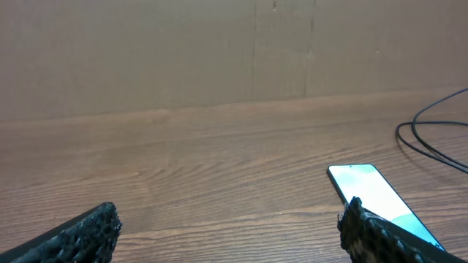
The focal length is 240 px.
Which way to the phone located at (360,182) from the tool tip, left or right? right
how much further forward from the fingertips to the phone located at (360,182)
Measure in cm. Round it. 21
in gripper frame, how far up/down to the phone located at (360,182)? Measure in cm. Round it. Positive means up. -15
